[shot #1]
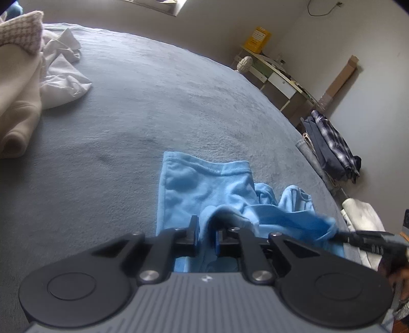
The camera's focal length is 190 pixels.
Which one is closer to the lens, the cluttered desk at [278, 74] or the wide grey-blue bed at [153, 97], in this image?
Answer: the wide grey-blue bed
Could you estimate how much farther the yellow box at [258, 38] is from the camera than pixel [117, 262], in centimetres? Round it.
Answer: 142 centimeters
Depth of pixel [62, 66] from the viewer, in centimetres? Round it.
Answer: 25 centimeters
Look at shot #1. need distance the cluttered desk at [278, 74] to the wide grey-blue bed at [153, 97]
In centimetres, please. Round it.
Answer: 148 centimeters
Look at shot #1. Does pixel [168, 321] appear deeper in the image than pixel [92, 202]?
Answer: nope
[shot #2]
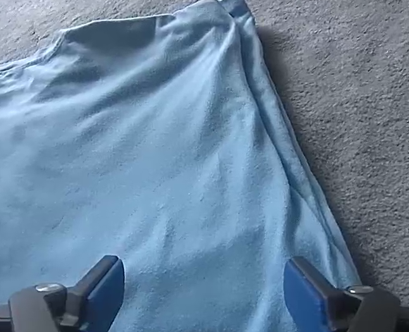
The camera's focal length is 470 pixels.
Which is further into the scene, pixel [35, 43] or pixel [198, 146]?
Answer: pixel [35, 43]
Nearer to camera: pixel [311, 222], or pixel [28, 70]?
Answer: pixel [311, 222]
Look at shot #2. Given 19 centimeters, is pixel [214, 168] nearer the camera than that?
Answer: nope
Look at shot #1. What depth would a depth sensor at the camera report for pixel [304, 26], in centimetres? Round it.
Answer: 153 centimeters
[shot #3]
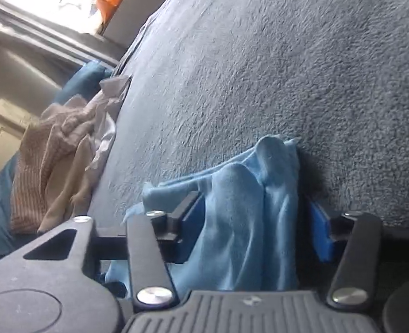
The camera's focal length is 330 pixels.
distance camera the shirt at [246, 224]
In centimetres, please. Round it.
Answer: 14 centimeters
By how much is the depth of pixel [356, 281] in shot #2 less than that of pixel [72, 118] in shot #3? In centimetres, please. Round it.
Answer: 59 centimeters
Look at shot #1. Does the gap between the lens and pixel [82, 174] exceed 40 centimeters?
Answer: nope
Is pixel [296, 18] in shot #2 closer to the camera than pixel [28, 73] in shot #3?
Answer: yep
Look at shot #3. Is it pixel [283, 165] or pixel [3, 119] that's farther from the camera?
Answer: pixel [3, 119]
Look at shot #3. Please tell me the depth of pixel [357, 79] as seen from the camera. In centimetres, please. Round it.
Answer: 16 centimeters
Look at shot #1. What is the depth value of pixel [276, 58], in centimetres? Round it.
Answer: 183 centimeters
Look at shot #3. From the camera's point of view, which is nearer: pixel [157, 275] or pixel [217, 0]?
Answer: pixel [157, 275]
